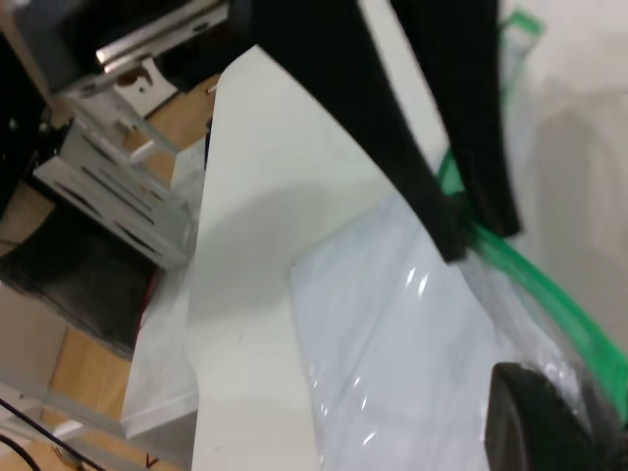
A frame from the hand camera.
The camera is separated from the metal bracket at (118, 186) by 108.8 cm.
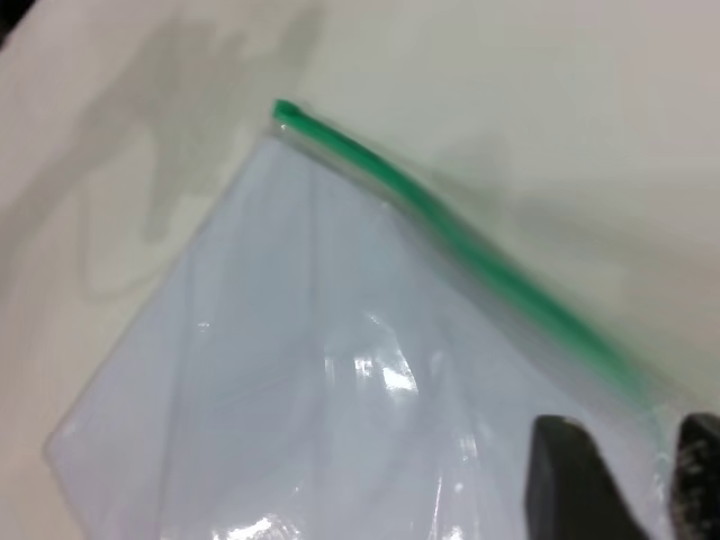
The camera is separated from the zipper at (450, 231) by 27.9 cm.
